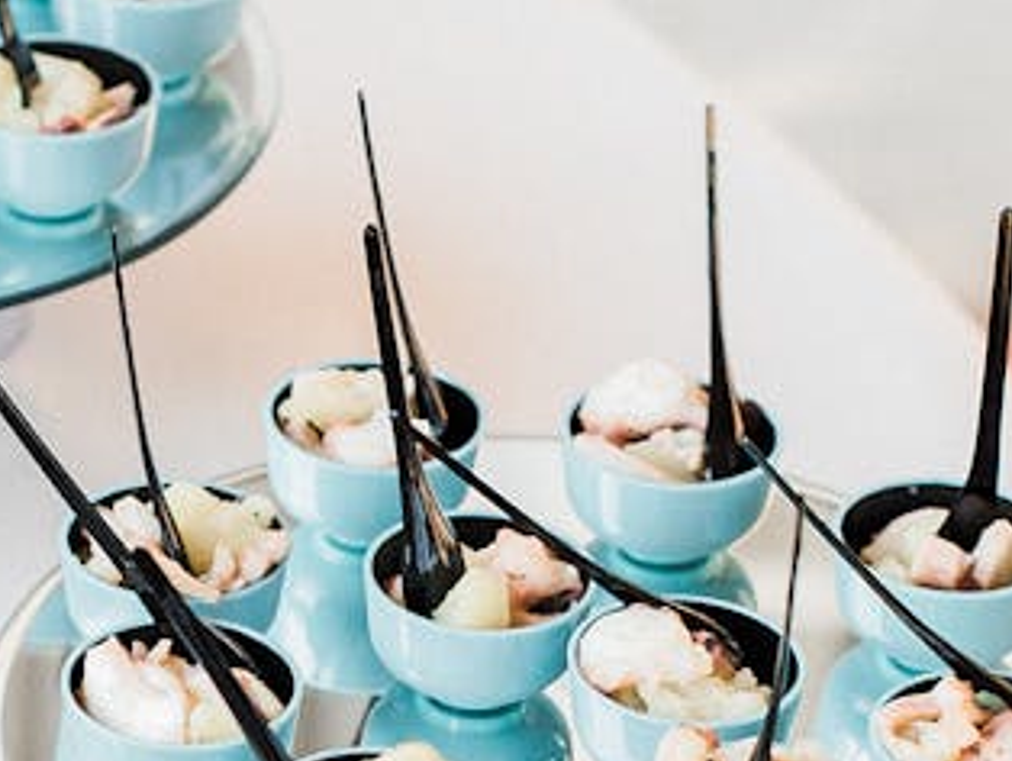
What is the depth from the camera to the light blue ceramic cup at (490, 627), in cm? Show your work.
Edge pixels: (365, 600), (589, 600)
Real size parallel to the image plane: about 6.4 cm
Size in pixels = 589 - 365 = 224 px
Focal length: about 3700 px
Distance = focal length * real size / size in pixels = 3700 * 6.4 / 224 = 105.7 cm
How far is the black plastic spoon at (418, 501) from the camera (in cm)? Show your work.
Edge pixels: (377, 227), (418, 614)
Real size parallel to the image plane: about 11.3 cm
Size in pixels = sqrt((418 - 377)^2 + (614 - 227)^2) = 389 px
Distance = focal length * real size / size in pixels = 3700 * 11.3 / 389 = 107.5 cm
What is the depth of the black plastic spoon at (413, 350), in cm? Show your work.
Edge pixels: (358, 89), (437, 439)
Real size parallel to the image plane: about 11.0 cm
Size in pixels = sqrt((437 - 358)^2 + (439 - 89)^2) = 359 px
Distance = focal length * real size / size in pixels = 3700 * 11.0 / 359 = 113.4 cm
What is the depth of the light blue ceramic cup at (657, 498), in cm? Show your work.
Edge pixels: (565, 490), (768, 490)
Real size parallel to the image plane: about 6.1 cm
Size in pixels = 768 - 565 = 203 px
Distance = focal length * real size / size in pixels = 3700 * 6.1 / 203 = 111.2 cm
